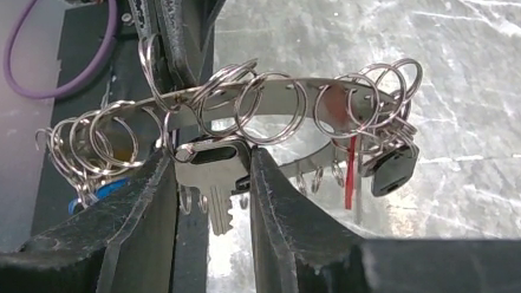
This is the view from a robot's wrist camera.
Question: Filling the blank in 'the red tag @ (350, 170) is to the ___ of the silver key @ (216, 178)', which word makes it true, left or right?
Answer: Right

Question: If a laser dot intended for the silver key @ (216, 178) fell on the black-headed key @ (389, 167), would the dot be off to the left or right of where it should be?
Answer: Right

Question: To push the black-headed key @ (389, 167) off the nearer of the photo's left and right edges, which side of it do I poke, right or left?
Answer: Left

